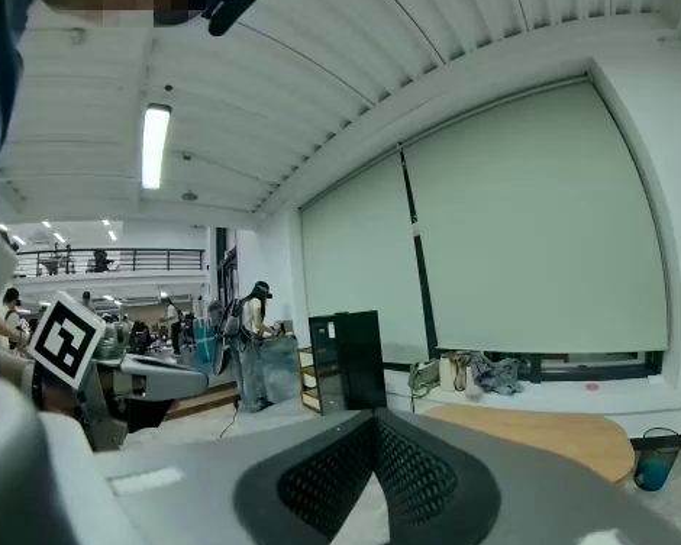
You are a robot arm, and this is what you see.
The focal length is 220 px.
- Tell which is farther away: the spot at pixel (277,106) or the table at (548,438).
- The spot at pixel (277,106)
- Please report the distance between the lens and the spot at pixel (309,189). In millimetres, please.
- 2658mm
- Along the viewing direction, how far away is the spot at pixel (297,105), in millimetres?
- 1710mm
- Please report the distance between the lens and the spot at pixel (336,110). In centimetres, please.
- 181.2cm
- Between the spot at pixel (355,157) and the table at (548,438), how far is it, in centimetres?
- 250.7cm
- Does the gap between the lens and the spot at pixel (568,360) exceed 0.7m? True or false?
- True
